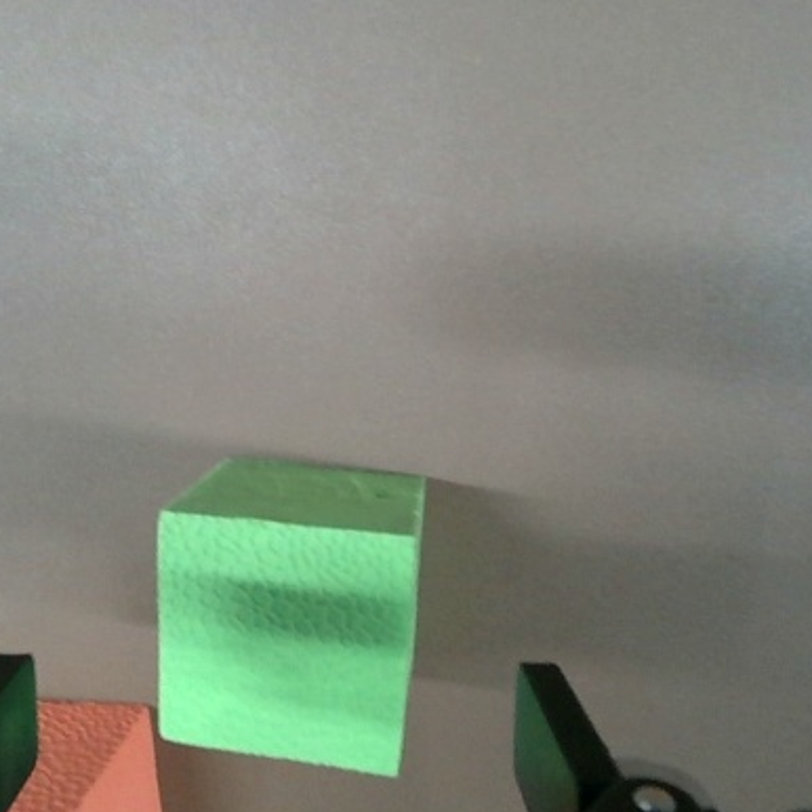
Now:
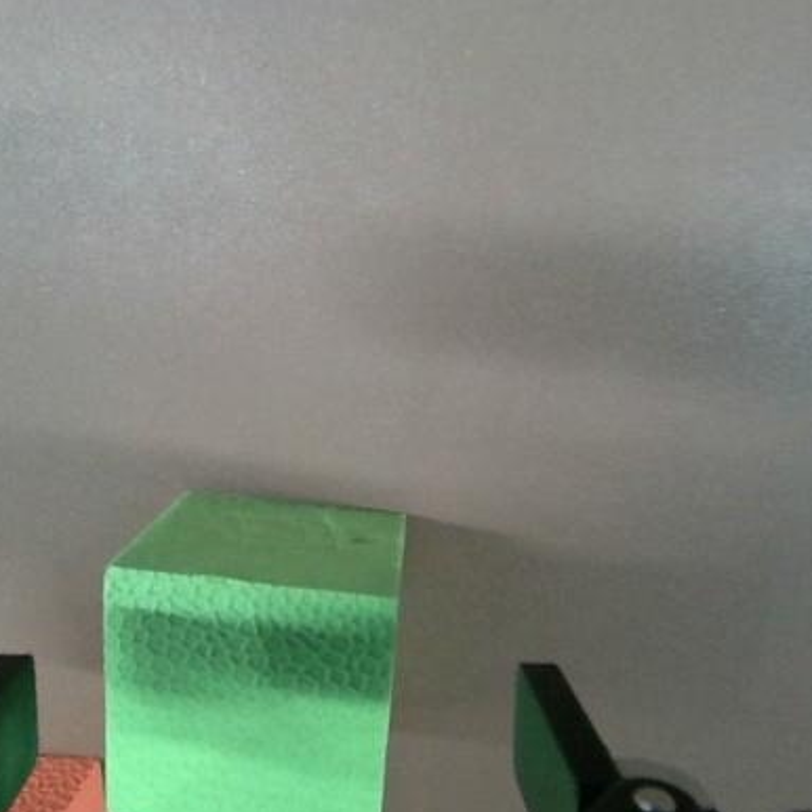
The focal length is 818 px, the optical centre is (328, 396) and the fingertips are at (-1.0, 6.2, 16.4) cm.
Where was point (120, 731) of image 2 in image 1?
[172, 658]
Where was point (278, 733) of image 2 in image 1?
[311, 659]
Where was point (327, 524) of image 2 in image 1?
[354, 484]
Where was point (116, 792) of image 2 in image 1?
[169, 714]
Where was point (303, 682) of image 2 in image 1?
[332, 612]
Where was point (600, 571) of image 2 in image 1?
[603, 527]
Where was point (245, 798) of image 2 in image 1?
[281, 718]
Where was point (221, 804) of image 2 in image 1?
[261, 724]
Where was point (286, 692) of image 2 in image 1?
[317, 621]
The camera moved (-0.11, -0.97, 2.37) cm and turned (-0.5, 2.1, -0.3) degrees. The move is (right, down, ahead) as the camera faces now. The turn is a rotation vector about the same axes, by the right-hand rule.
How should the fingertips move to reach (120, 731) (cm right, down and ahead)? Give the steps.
Same point in image 1: (172, 658)
Lens distortion: small
Corrected for the turn = (172, 658) rotated by (0.5, -2.1, 0.3) degrees = (140, 651)
Shift in y = 651 - 731 = -80 px
Pixels from centre = 651 - 396 = 255 px
Depth = (focal length * move down - pixels from centre * move ahead) / shift = (818 * (-0.97) - 255 * 2.37) / (-80) = (-793.46 - 604.35) / (-80) = -1397.81 / (-80) = 17.5 cm
Right of the camera = (x - centre x) * depth / focal length = (120 - 328) * 17.5 / 818 = -4.4 cm
Down from the camera = (y - centre y) * depth / focal length = (731 - 396) * 17.5 / 818 = 7.2 cm
Offset = (right, down, depth) - fingertips = (-4.4, 7.2, 17.5) - (-1.0, 6.2, 16.4) = (-3.4, 1.0, 1.1) cm
Would the fingertips close on that exact spot? maybe
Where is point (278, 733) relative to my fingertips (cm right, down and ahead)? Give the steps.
Same point in image 1: (311, 659)
Lens distortion: small
Corrected for the turn = (311, 659) rotated by (0.5, -2.1, 0.3) degrees = (280, 651)
Shift in y = 651 - 733 = -82 px
Pixels from centre = 651 - 396 = 255 px
Depth = (focal length * move down - pixels from centre * move ahead) / shift = (818 * (-0.97) - 255 * 2.37) / (-82) = (-793.46 - 604.35) / (-82) = -1397.81 / (-82) = 17.0 cm
Right of the camera = (x - centre x) * depth / focal length = (278 - 328) * 17.0 / 818 = -1.0 cm
Down from the camera = (y - centre y) * depth / focal length = (733 - 396) * 17.0 / 818 = 7.0 cm
Offset = (right, down, depth) - fingertips = (-1.0, 7.0, 17.0) - (-1.0, 6.2, 16.4) = (0.0, 0.8, 0.6) cm
Would the fingertips close on that exact spot? maybe
